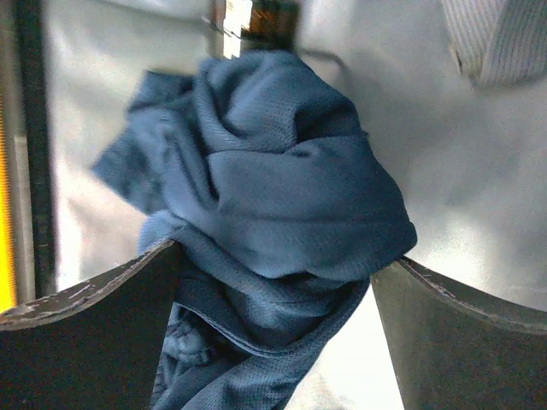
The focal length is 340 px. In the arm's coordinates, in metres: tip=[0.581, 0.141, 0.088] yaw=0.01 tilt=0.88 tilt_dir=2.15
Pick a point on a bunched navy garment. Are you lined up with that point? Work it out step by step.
Bunched navy garment: at (282, 170)
Going straight down, the gripper lands at: (272, 252)
Error right in the image ≈ 0.020 m
Error up in the image ≈ 0.038 m
Image right, in the arm's axes = (cos(yaw), sin(yaw)) = (cos(0.01), sin(0.01)) = (1.000, 0.010)
Image up, in the arm's axes = (-sin(yaw), cos(yaw)) = (-0.010, 1.000)
Move = error right · image right + error up · image up = 0.020 · (1.000, 0.010) + 0.038 · (-0.010, 1.000) = (0.020, 0.038) m
New position = tip + move = (0.581, 0.141) + (0.020, 0.038) = (0.601, 0.179) m
Distance to move = √(0.020² + 0.038²) = 0.043 m
Lined up (within 0.02 m)? 0.043 ≥ 0.02, so no
